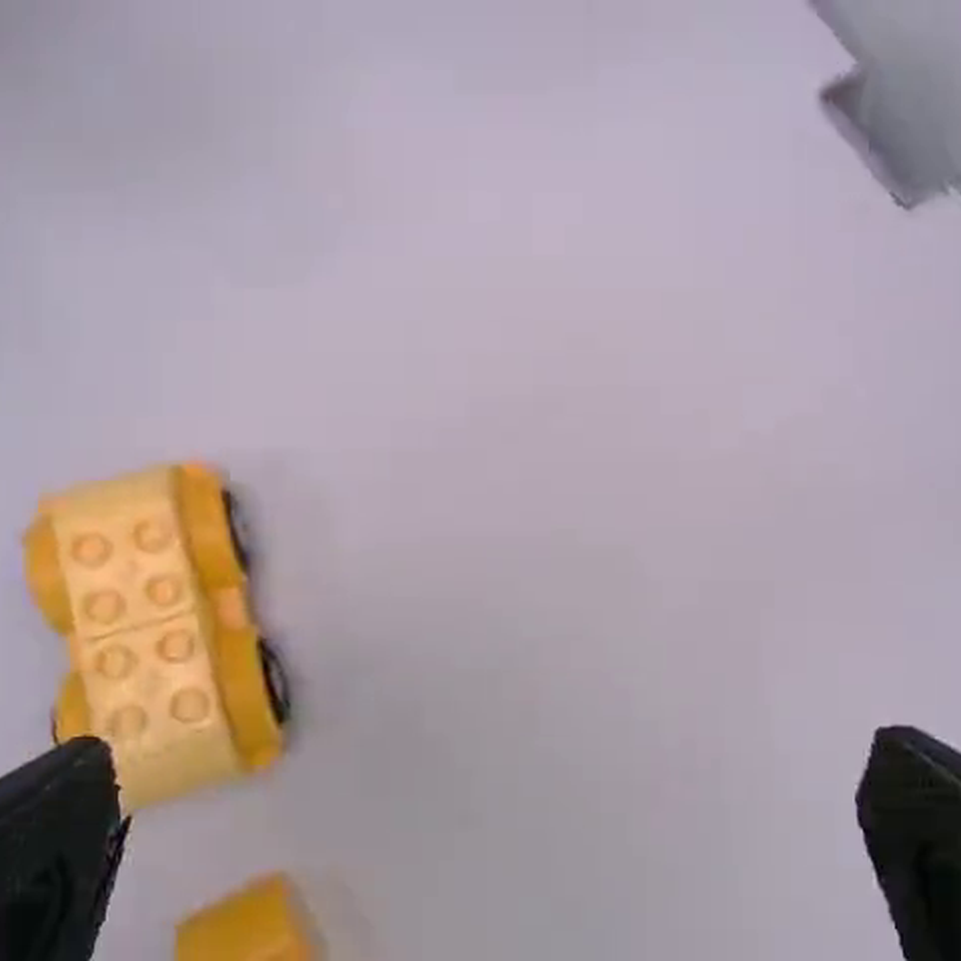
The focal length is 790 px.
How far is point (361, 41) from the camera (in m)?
0.31
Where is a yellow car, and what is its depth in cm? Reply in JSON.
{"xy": [137, 555], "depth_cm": 21.4}
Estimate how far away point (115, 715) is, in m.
0.20
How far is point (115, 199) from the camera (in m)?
0.28
